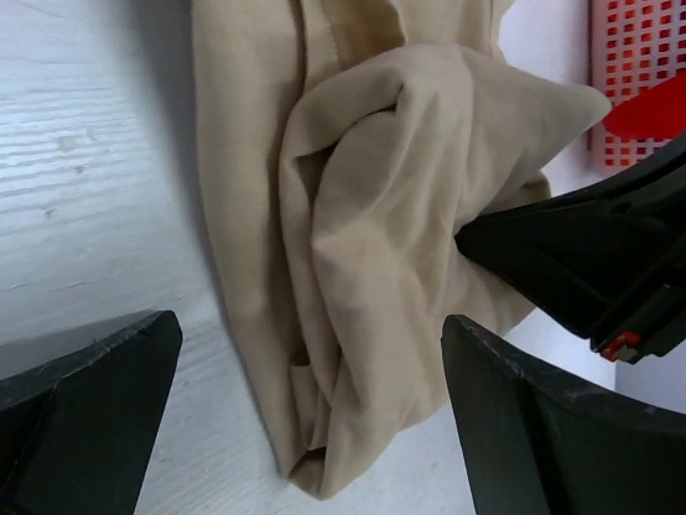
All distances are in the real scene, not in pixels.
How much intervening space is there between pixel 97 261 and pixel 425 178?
4.46 inches

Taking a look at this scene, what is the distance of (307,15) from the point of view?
0.532ft

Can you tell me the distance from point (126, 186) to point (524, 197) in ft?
0.678

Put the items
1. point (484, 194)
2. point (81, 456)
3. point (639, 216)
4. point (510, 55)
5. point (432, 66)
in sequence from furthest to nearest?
point (510, 55) → point (484, 194) → point (639, 216) → point (432, 66) → point (81, 456)

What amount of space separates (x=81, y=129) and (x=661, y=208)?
21.0 cm

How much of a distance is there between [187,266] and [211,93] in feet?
0.176

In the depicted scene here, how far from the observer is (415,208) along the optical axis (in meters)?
0.184

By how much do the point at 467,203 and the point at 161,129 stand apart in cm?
13.7

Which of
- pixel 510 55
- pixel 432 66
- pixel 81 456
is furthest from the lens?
pixel 510 55

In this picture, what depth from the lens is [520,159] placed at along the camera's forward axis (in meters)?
0.232

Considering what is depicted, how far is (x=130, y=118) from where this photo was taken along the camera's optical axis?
0.136 m

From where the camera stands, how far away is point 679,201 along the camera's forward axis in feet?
0.642

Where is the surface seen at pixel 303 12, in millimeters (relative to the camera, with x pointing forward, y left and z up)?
(161, 13, 81)

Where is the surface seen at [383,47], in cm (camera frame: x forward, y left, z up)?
(18.7, -1.5, 8.0)

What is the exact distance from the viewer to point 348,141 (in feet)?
0.527

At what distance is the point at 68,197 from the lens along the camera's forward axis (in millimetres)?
125

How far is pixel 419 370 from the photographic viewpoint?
205 mm

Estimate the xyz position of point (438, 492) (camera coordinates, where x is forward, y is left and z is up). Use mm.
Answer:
(304, -60, -148)

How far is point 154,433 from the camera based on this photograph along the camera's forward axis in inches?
5.16

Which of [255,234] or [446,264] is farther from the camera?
[446,264]

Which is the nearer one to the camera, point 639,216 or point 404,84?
point 404,84

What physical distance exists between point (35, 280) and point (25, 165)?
0.095 feet
